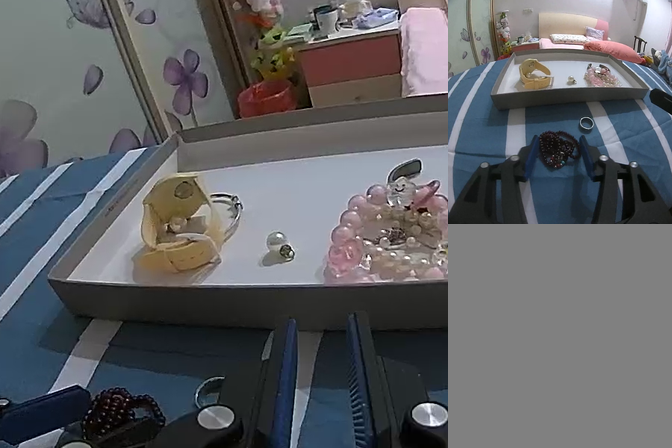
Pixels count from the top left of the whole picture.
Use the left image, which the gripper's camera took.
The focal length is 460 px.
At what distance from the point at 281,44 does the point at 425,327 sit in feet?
6.585

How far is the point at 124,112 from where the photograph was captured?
157.1cm

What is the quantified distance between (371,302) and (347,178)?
152mm

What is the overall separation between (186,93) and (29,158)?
88.1cm

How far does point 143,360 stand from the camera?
0.250 m

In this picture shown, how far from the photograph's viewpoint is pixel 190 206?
345 millimetres

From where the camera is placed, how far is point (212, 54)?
6.930 ft

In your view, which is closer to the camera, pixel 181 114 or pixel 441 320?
pixel 441 320

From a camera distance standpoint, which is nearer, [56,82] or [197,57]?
[56,82]

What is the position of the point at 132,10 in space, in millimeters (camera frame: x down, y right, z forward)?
(-780, -371, 1569)

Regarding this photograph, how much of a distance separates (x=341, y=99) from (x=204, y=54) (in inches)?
26.31

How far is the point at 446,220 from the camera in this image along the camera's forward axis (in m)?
0.222

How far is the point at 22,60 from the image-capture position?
1166 mm

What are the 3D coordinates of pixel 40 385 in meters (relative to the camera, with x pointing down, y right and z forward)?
(0.099, -0.120, 0.262)

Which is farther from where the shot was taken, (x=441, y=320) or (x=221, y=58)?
(x=221, y=58)

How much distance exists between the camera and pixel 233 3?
1.979 meters

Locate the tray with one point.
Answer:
[338, 306]

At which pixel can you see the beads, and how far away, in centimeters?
[118, 411], 21.4 centimeters

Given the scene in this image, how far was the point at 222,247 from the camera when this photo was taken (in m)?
0.311
